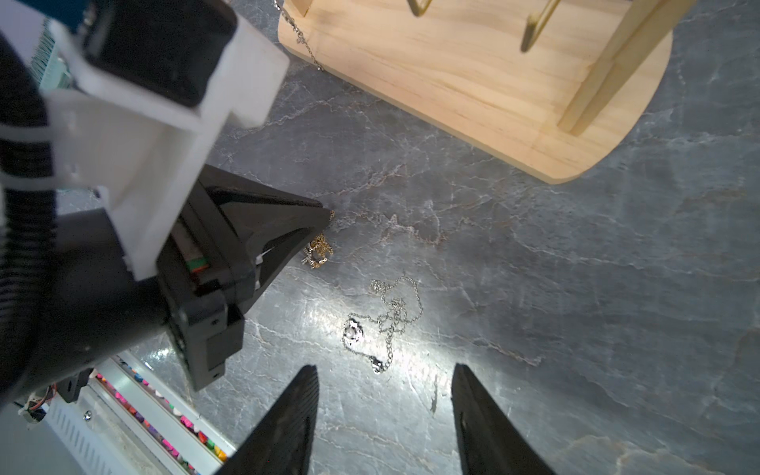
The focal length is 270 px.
So is the jewelry display stand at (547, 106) left of the fingers, or right of them?
=> right
wrist cam says up or down from the gripper axis for the jewelry display stand?
=> up
If the gripper moves 20 cm in the direction it points, is it still short of the jewelry display stand, or not? (Y/N)
=> N
